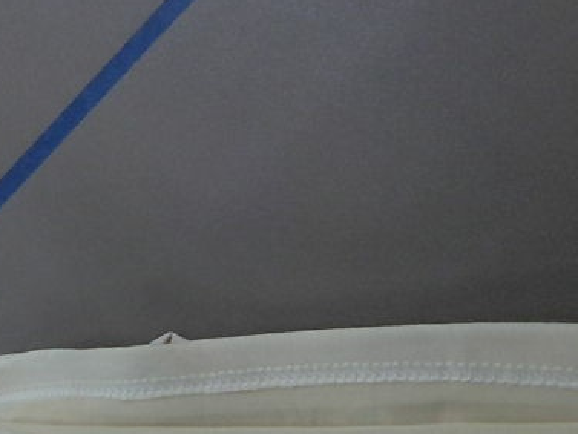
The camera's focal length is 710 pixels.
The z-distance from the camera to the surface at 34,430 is two hundred seventy-four millimetres.
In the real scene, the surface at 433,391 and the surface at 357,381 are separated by twenty-five millimetres, point to point.
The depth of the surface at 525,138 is two hundred forty-nine millimetres.
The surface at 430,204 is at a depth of two hundred fifty-four millimetres.
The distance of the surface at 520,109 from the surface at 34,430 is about two hundred eighteen millimetres.
